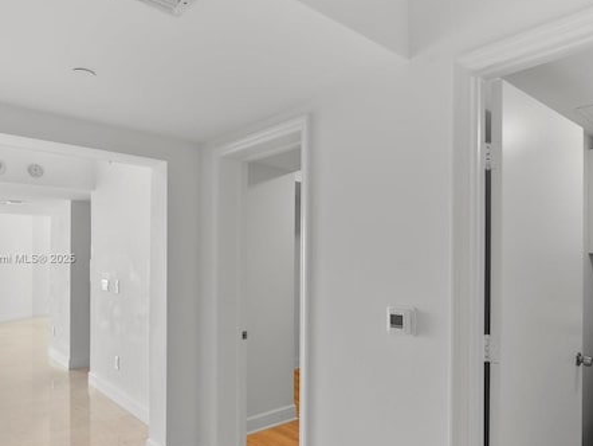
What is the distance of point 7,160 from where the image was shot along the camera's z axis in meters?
4.69

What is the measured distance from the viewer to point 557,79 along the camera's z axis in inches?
88.8

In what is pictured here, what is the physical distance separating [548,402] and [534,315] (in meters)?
0.44

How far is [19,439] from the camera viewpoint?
3.68 m

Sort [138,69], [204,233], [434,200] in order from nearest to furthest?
[434,200]
[138,69]
[204,233]

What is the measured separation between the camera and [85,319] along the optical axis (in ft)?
20.0

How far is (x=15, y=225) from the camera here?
424 inches

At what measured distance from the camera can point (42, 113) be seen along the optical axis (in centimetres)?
274

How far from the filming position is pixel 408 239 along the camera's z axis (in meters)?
1.85

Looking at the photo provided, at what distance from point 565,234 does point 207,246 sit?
230 centimetres

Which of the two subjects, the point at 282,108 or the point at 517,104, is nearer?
the point at 517,104

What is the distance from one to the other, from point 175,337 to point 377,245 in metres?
1.86

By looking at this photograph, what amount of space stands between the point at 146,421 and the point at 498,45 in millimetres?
4004

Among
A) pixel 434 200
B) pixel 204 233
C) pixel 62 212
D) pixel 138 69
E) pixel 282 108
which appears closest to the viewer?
pixel 434 200

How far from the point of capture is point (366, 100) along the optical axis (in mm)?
2089

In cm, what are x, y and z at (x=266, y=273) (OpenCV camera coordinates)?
(-26, 46, 394)

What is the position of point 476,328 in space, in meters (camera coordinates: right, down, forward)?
(0.71, 0.41, 1.65)

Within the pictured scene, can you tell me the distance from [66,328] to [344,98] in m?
5.56

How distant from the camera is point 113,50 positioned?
1.92 metres

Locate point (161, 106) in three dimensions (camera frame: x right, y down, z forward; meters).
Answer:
(-0.75, -0.64, 2.62)

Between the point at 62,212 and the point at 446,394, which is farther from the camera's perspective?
the point at 62,212

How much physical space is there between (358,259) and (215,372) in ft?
5.34

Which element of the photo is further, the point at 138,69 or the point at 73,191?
the point at 73,191
